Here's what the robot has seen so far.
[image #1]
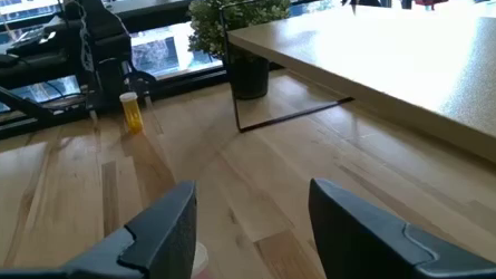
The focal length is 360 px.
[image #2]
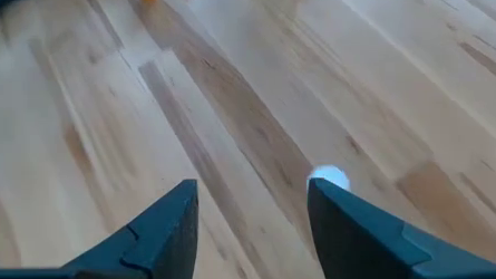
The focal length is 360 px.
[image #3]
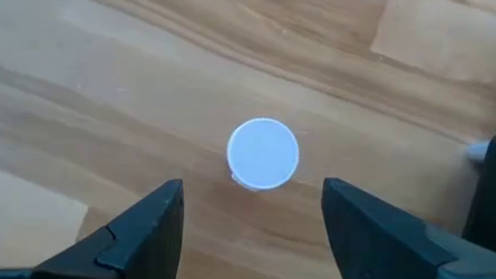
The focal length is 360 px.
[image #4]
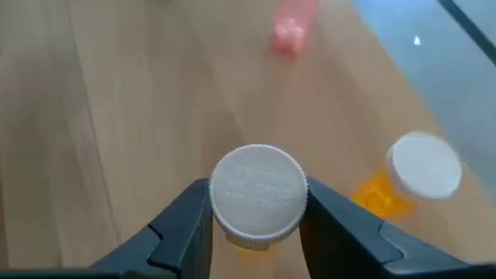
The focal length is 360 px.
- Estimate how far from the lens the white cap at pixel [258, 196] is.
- about 0.095 m
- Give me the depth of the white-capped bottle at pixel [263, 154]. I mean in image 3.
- about 0.129 m
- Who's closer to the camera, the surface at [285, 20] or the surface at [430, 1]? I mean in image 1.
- the surface at [285, 20]
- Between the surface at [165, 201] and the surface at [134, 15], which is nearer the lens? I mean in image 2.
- the surface at [165, 201]
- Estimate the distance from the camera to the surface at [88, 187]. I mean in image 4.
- about 0.337 m
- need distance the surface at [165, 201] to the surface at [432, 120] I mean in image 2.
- about 0.296 m
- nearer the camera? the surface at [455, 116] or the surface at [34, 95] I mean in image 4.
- the surface at [34, 95]
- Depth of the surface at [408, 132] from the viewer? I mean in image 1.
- about 0.486 m
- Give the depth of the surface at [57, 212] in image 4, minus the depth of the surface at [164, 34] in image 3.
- 0.125 m
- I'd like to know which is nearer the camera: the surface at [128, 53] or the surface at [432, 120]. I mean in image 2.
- the surface at [432, 120]
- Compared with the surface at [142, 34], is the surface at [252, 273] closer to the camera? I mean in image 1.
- yes
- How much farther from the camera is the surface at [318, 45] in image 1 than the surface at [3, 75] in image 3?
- 0.158 m
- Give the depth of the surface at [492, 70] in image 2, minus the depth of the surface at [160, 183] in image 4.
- 0.138 m
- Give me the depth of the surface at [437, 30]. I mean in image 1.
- about 0.341 m
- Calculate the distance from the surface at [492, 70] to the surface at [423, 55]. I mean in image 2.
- about 0.058 m
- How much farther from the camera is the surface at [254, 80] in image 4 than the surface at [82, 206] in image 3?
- 0.042 m
